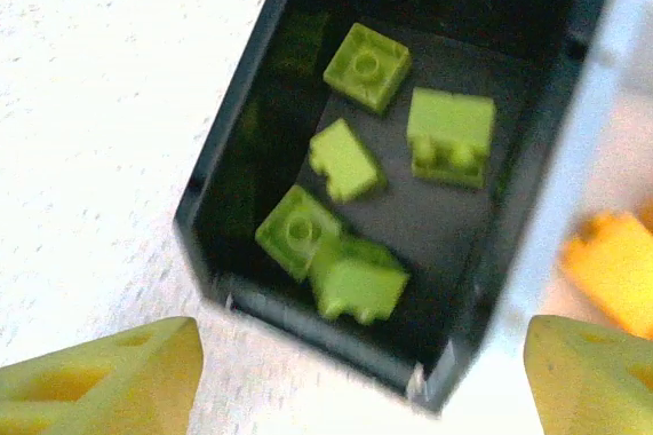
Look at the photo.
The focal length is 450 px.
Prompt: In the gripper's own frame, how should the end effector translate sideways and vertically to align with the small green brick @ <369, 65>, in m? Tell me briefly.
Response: Shift 0.005m right and 0.021m up.

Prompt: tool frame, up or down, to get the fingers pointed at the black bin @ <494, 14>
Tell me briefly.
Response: Go up.

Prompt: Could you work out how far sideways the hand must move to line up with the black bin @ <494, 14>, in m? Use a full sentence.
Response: For the fingers to line up with the black bin @ <494, 14>, the hand should shift 0.057m right.

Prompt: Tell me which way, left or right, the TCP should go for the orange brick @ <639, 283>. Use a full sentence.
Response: Relative to the end effector, the orange brick @ <639, 283> falls on the right.

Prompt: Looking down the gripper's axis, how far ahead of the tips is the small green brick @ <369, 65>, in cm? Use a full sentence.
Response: Measured along the approach axis, the fingertips are short of the small green brick @ <369, 65> by 15.5cm.

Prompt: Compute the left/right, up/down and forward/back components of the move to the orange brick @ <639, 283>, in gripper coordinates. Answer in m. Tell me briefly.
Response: Shift 0.109m right, 0.043m down and 0.068m forward.

